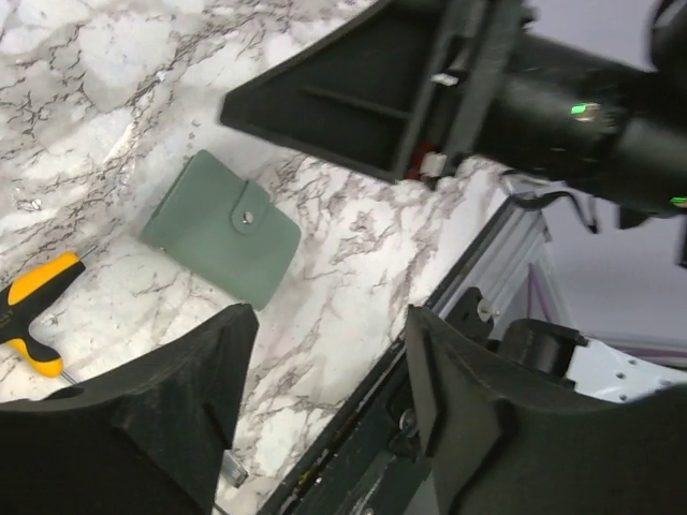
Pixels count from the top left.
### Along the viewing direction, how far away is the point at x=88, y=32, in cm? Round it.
The depth is 27 cm.

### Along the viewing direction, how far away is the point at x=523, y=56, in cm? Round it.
The depth is 17 cm.

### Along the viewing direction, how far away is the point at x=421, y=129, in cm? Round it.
The depth is 17 cm.

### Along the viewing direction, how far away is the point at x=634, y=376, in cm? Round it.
The depth is 34 cm.

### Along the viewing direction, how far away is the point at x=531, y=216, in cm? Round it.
The depth is 64 cm.

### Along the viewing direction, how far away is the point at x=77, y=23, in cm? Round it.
The depth is 26 cm.

